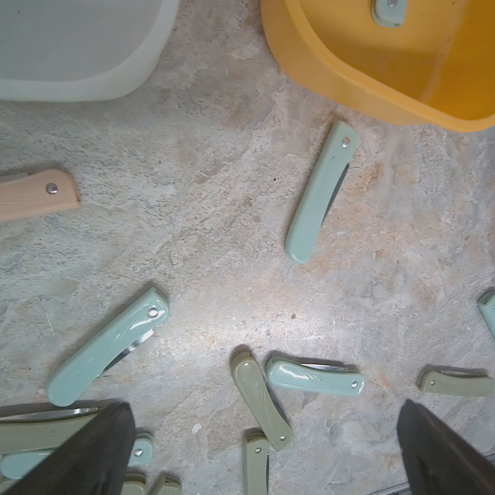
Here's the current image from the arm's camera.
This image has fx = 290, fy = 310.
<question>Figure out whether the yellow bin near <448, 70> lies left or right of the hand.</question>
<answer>Right</answer>
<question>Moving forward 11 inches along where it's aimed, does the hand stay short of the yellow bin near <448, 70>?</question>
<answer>No</answer>
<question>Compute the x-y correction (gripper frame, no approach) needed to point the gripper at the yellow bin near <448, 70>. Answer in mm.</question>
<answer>Right: 131 millimetres and up: 102 millimetres</answer>
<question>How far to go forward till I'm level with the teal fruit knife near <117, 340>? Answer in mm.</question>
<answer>84 millimetres</answer>
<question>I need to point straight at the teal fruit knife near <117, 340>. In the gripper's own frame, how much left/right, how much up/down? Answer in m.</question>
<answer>Left: 0.101 metres and down: 0.049 metres</answer>
